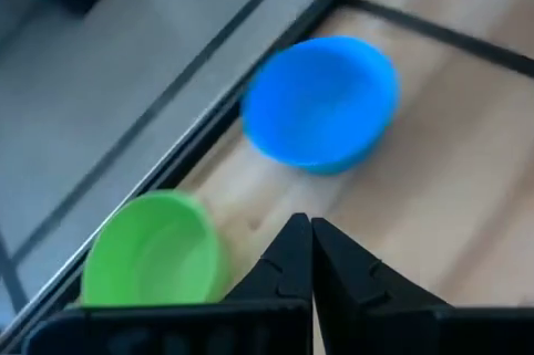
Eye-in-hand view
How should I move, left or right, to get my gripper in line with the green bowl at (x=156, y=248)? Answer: left
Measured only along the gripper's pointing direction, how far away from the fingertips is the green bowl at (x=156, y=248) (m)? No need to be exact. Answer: 0.18 m
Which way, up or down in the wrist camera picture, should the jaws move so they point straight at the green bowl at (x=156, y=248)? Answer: down
